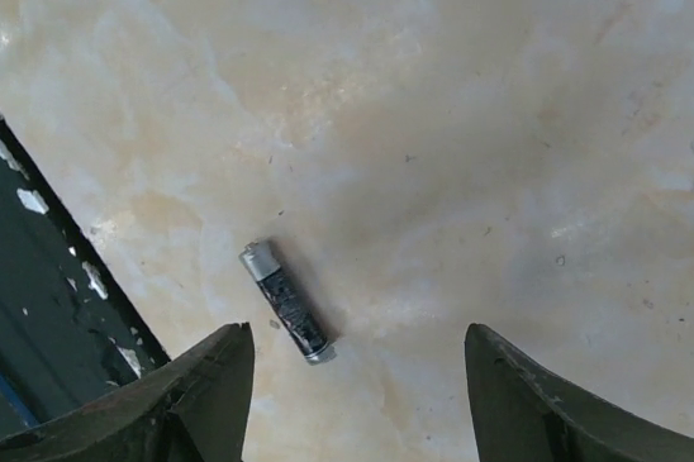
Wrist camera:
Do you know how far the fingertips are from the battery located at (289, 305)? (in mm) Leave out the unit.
34
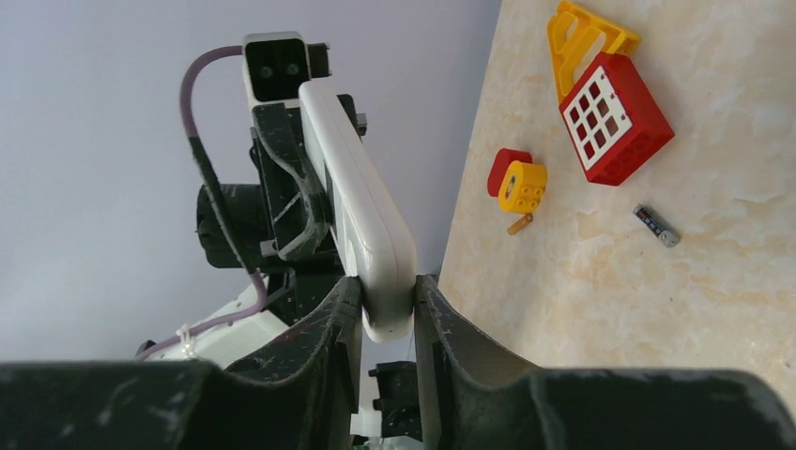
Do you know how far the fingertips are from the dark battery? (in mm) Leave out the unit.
254
